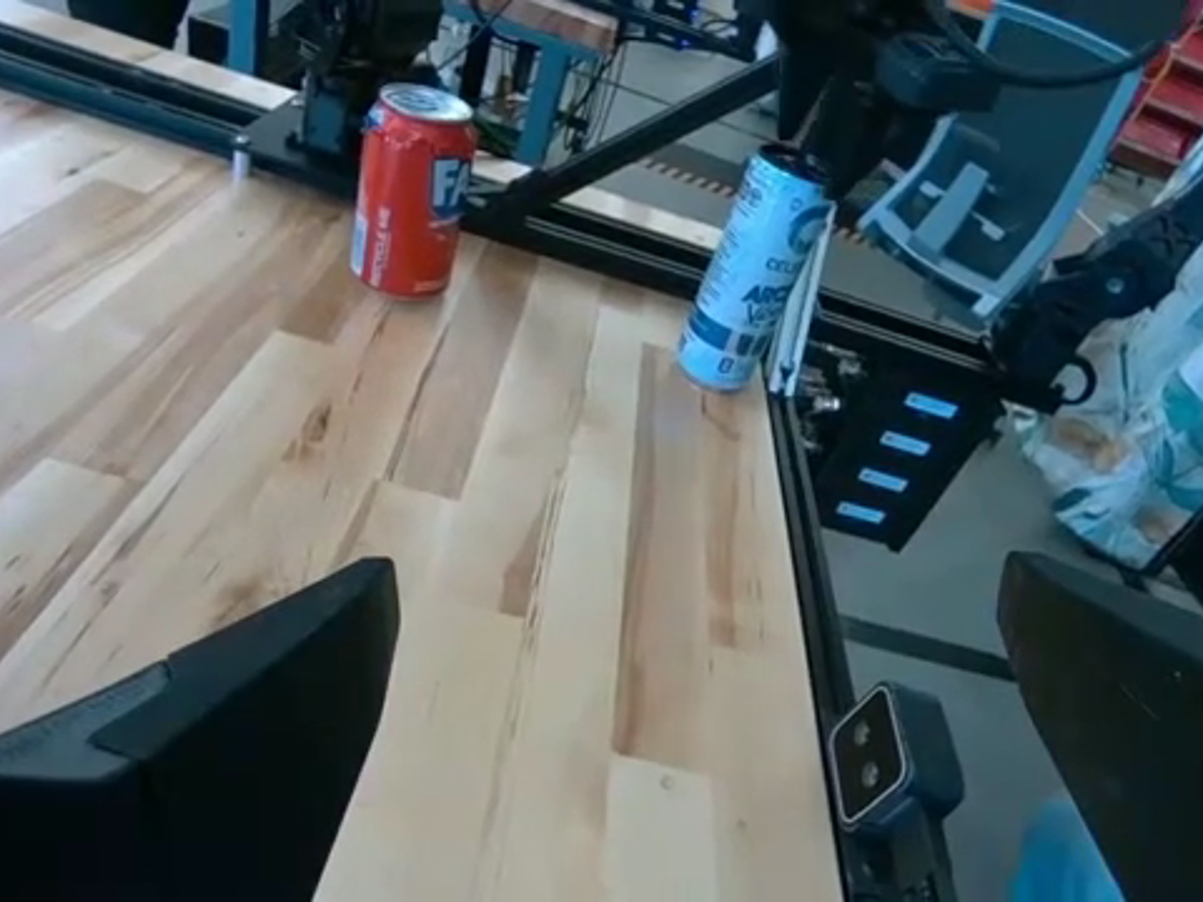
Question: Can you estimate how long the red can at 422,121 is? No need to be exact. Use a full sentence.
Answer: The physical length of the red can at 422,121 comes to roughly 13 cm.

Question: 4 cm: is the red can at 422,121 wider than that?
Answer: yes

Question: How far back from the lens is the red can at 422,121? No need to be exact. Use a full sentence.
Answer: The red can at 422,121 appears at a camera distance of 47 cm.

